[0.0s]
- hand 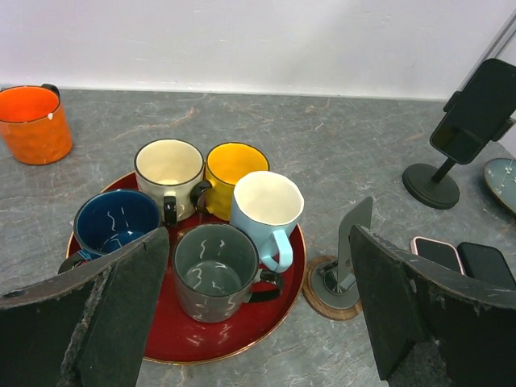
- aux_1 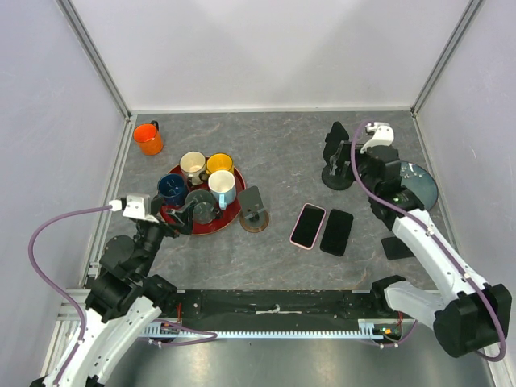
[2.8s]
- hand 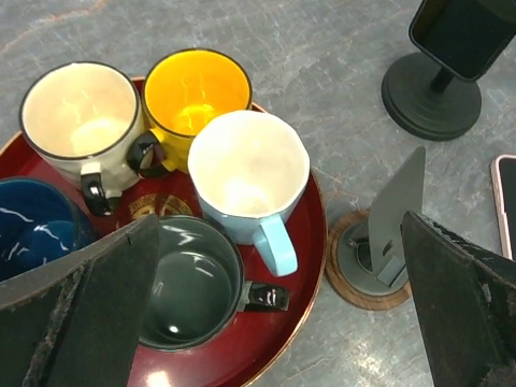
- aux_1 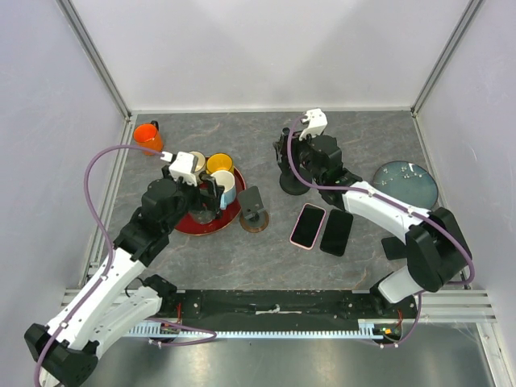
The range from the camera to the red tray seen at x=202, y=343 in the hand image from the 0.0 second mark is 35.3cm.
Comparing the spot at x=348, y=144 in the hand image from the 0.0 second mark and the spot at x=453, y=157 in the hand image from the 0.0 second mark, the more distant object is the spot at x=348, y=144 in the hand image from the 0.0 second mark.
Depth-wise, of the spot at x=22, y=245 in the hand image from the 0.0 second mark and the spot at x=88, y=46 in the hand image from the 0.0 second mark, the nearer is the spot at x=22, y=245 in the hand image from the 0.0 second mark.
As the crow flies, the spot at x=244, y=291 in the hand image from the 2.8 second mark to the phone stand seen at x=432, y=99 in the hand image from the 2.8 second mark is 29.4cm.
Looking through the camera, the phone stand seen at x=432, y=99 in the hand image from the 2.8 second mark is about 43.4cm away.
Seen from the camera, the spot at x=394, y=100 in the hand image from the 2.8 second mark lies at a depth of 43.5cm.
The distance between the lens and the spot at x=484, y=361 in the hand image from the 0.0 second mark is 6.2cm.
